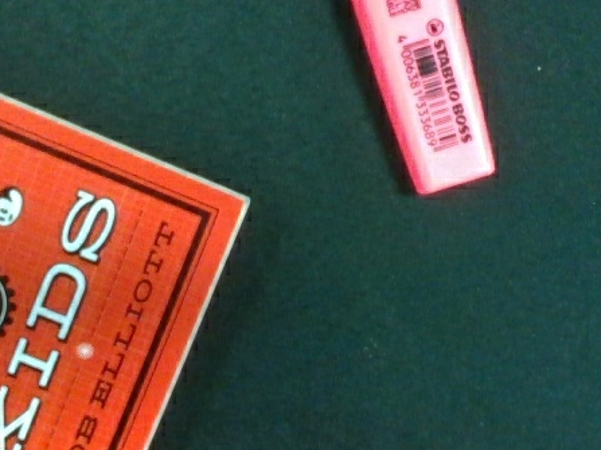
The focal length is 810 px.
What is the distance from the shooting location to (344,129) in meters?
0.228

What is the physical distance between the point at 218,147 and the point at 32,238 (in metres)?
0.055

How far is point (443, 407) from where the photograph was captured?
227mm

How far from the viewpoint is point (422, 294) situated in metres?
0.227

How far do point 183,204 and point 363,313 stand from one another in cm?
5.8

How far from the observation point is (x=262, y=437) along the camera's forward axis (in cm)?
22.8

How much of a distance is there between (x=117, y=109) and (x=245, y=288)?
6.1cm

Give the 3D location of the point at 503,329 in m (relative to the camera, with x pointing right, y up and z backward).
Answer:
(0.057, -0.029, -0.227)

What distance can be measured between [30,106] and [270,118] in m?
0.065

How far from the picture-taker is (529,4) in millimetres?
227

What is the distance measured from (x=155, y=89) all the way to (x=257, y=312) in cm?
6.9

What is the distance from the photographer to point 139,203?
8.50 inches

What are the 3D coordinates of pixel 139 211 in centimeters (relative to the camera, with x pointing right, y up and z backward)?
(-4.3, 0.4, -21.6)

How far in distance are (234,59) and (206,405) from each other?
9.7 centimetres

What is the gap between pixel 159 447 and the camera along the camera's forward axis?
22.9 centimetres

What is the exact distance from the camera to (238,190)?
22.9 cm

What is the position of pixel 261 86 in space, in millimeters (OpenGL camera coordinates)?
(-11, 39, -229)

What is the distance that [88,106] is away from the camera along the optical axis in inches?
9.06
